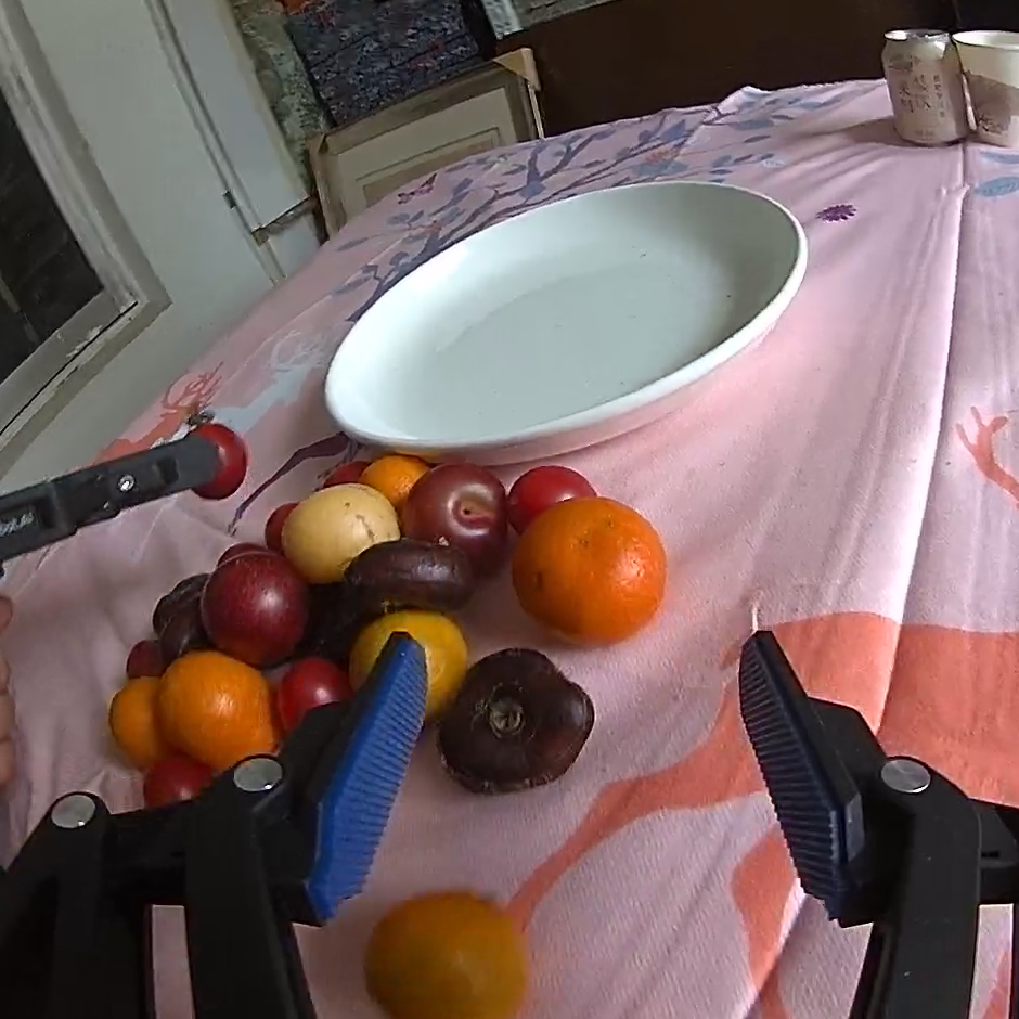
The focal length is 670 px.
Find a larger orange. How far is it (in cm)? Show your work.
Position in the image: (590, 568)
Endpoints: (512, 571), (667, 571)
Span in the image = 667 − 512 = 155 px
Real span ≈ 4.5 cm
Distance from the camera = focal length × real span ÷ span in the image = 670 × 4.5 ÷ 155 = 19.5 cm
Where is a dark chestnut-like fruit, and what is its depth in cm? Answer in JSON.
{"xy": [514, 720], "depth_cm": 17.1}
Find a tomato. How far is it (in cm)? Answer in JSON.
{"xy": [224, 462], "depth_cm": 22.5}
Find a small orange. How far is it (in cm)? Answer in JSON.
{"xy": [447, 964], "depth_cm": 11.6}
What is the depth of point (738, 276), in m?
0.327
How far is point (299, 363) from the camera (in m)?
0.468
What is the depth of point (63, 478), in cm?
16.5
